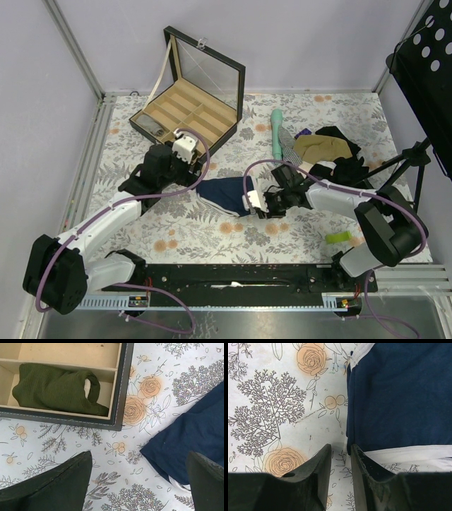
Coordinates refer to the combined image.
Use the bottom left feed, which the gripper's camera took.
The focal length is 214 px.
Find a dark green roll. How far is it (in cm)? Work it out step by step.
Position in the image: (60, 390)
Edge pixels: (18, 383), (98, 393)
Span in the image = √((98 − 18)² + (393 − 383)²) = 81 px
Physical span ≈ 9.5 cm
Distance = focal length × physical span / span in the image = 214 × 9.5 / 81 = 25.1 cm
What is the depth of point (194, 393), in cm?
28.5
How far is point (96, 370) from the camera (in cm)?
25.5
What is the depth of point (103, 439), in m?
0.28
